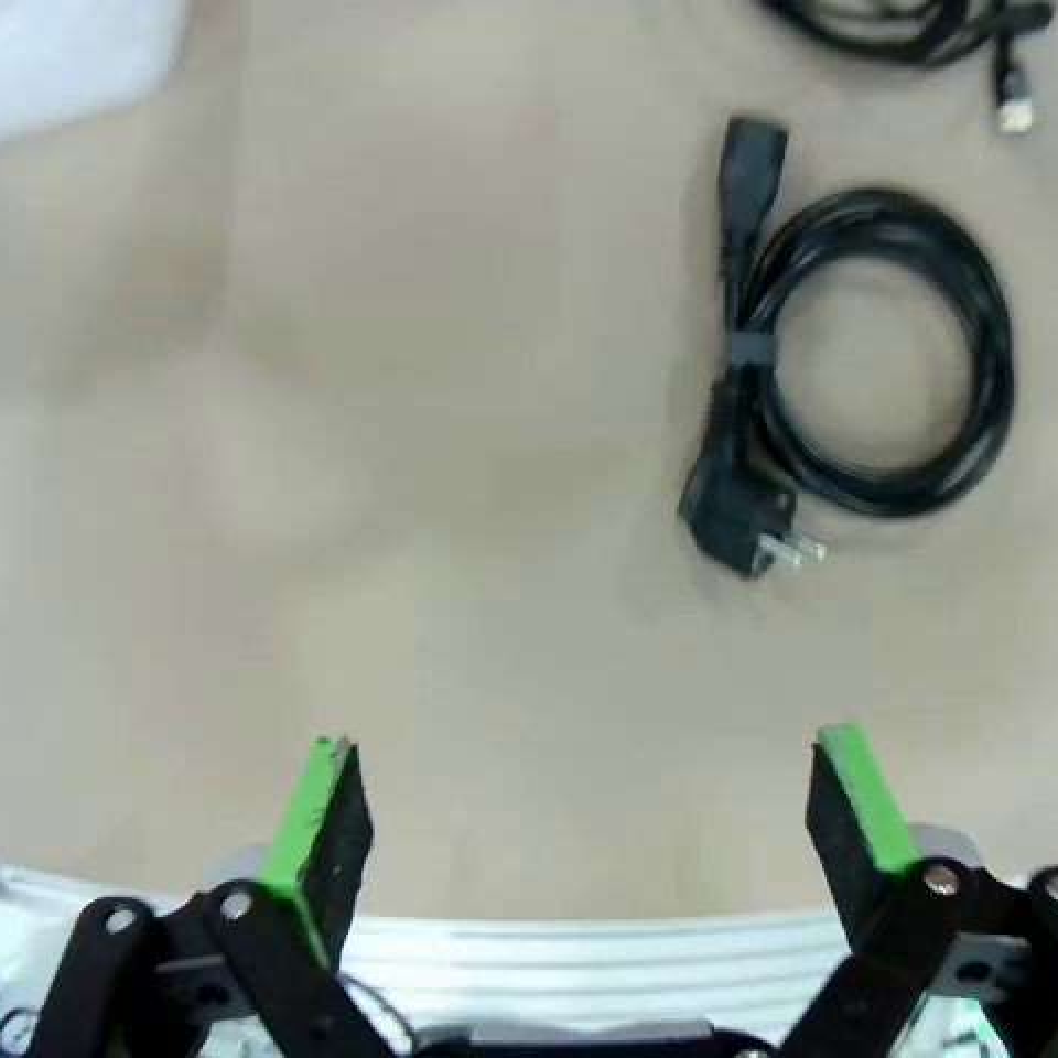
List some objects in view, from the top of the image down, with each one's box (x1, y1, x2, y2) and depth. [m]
black power cord: [679, 117, 1014, 577]; 0.275 m
black coiled cable: [725, 190, 1014, 518]; 0.277 m

